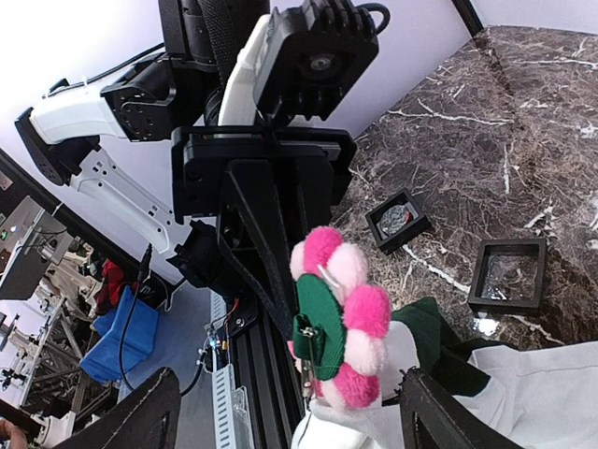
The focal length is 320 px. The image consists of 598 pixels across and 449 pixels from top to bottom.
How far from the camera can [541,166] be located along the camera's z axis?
285 mm

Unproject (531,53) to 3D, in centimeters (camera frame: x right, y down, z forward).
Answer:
(42.0, -29.9, 39.3)

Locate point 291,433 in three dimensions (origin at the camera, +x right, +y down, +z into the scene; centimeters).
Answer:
(0.1, 22.8, 30.1)

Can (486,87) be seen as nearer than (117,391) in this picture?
Yes

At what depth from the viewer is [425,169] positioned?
0.427m

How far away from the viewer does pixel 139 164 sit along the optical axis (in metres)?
0.604

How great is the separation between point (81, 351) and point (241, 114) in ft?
12.386

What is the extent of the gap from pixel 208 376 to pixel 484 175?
0.493 m

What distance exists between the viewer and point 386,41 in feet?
1.918

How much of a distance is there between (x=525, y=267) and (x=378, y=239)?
0.589 ft

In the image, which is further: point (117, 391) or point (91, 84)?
point (117, 391)

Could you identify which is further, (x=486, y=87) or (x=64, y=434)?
(x=64, y=434)

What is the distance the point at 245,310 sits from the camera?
496 mm

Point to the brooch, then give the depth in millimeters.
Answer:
(341,318), 100 millimeters

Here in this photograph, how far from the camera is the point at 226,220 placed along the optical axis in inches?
6.61

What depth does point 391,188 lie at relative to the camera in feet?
1.489

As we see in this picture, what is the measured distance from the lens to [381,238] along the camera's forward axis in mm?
389

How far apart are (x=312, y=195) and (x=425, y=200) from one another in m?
0.297
